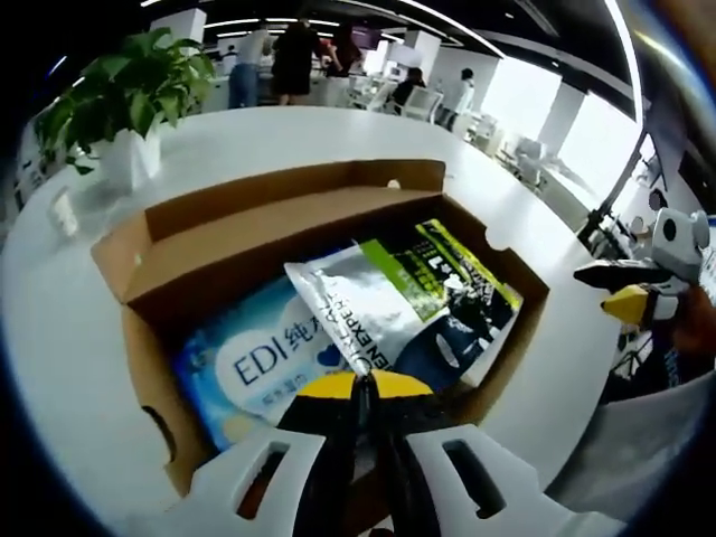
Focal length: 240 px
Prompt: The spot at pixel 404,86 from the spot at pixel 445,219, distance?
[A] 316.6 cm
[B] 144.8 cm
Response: [A] 316.6 cm

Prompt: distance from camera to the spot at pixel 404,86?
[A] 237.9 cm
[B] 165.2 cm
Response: [A] 237.9 cm

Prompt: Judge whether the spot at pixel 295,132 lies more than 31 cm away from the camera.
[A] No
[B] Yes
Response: [B] Yes

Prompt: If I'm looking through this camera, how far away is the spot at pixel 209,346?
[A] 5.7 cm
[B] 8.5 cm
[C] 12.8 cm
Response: [C] 12.8 cm

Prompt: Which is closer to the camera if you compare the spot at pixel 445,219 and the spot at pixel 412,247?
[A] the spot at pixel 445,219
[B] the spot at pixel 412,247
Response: [B] the spot at pixel 412,247

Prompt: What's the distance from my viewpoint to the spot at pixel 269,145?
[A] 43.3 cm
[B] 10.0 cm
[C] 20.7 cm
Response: [A] 43.3 cm

